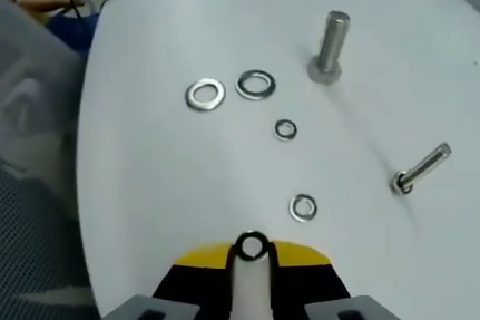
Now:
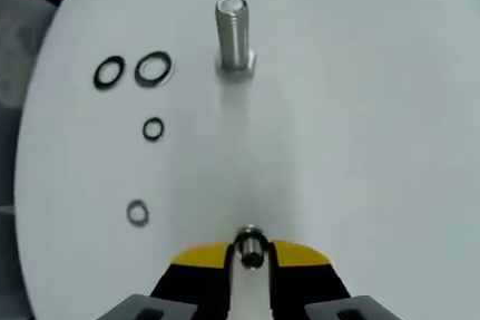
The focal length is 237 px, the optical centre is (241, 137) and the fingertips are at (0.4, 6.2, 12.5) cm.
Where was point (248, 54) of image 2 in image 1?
[340, 58]
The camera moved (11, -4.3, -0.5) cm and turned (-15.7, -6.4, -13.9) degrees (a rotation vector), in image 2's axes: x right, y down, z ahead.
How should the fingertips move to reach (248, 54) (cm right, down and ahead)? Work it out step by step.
In image 1: (340, 58)
Lens distortion: too large to triangulate
Depth by eye ≈ 15.5 cm
Right of the camera ≈ 0.5 cm
Down from the camera ≈ -5.7 cm
From the fingertips = (right, down, depth) − fingertips = (0.5, -5.7, 15.5) − (0.4, 6.2, 12.5) = (0.1, -11.9, 3.0) cm
Between the fingers? no
